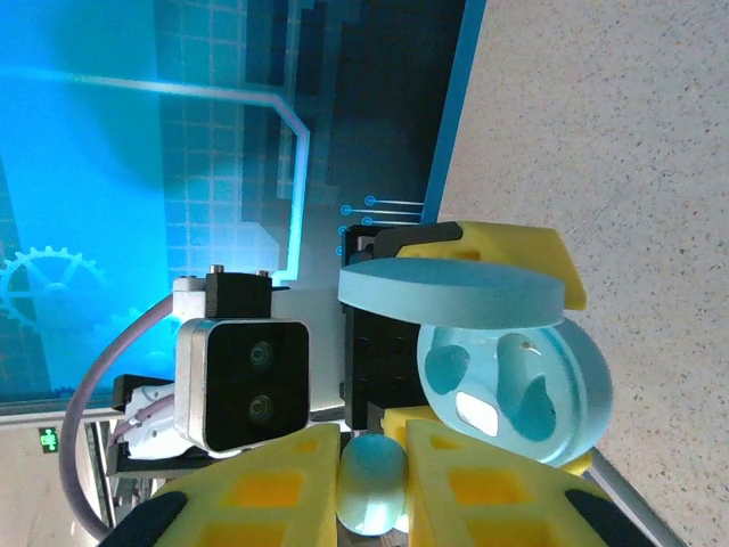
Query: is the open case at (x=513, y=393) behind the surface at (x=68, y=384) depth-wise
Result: no
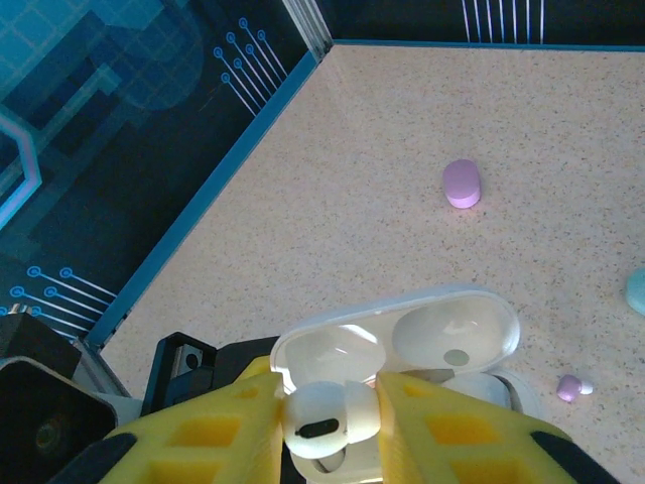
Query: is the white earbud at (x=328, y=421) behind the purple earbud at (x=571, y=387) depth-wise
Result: no
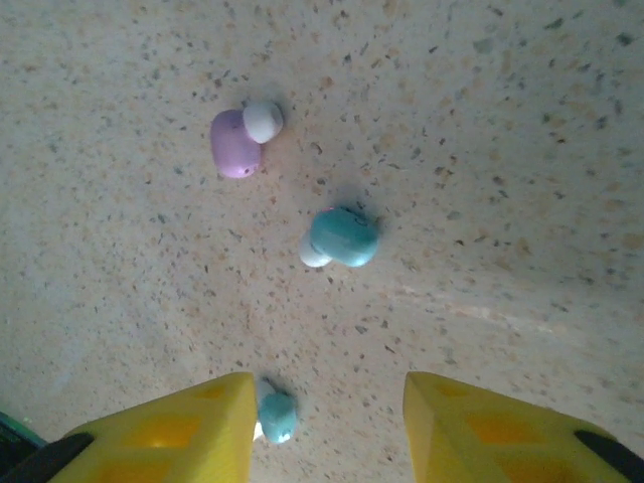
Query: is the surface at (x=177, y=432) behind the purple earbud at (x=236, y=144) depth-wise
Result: no
